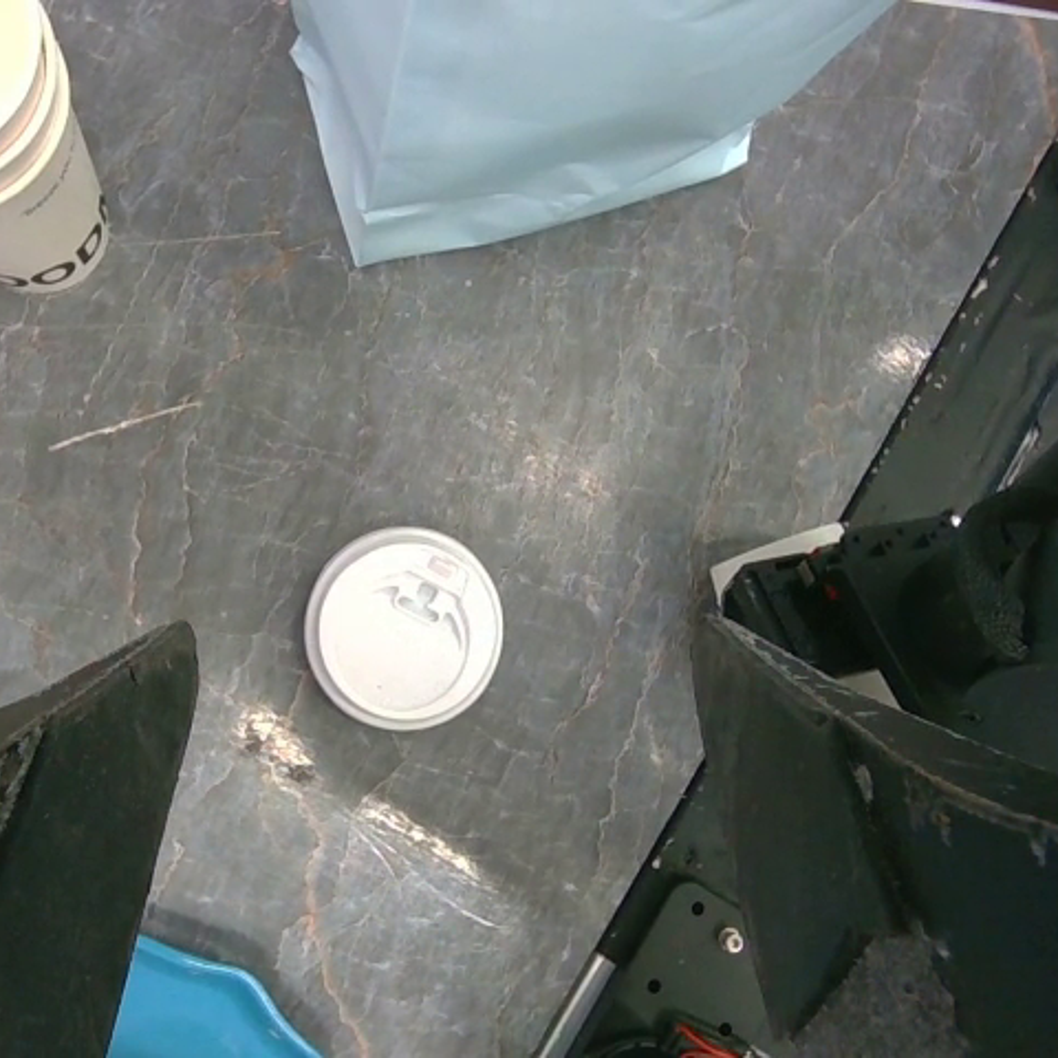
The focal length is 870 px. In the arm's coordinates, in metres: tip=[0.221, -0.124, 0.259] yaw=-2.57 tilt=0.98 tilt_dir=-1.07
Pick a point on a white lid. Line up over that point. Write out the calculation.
White lid: at (406, 607)
Spot straight below the gripper: (401, 625)
Offset right in the image ≈ 0.003 m
Offset up in the image ≈ 0.008 m
Image right, in the arm's axes = (cos(yaw), sin(yaw)) = (cos(-2.57), sin(-2.57)) = (-0.841, -0.541)
Image up, in the arm's axes = (-sin(yaw), cos(yaw)) = (0.541, -0.841)
Move = offset right · image right + offset up · image up = 0.003 · (-0.841, -0.541) + 0.008 · (0.541, -0.841) = (0.002, -0.008) m
New position = tip + move = (0.221, -0.124) + (0.002, -0.008) = (0.223, -0.132) m
Distance to move = √(0.002² + (-0.008)²) = 0.008 m
Lined up already (within 0.02 m)? 0.008 < 0.02, so yes
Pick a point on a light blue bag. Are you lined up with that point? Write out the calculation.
Light blue bag: at (479, 122)
Spot straight below the gripper: (401, 625)
Offset right in the image ≈ 0.023 m
Offset up in the image ≈ 0.167 m
Image right, in the arm's axes = (cos(yaw), sin(yaw)) = (cos(-2.57), sin(-2.57)) = (-0.841, -0.541)
Image up, in the arm's axes = (-sin(yaw), cos(yaw)) = (0.541, -0.841)
Move = offset right · image right + offset up · image up = 0.023 · (-0.841, -0.541) + 0.167 · (0.541, -0.841) = (0.071, -0.153) m
New position = tip + move = (0.221, -0.124) + (0.071, -0.153) = (0.292, -0.277) m
Distance to move = √(0.071² + (-0.153)²) = 0.169 m
Lined up (within 0.02 m)? 0.169 ≥ 0.02, so no
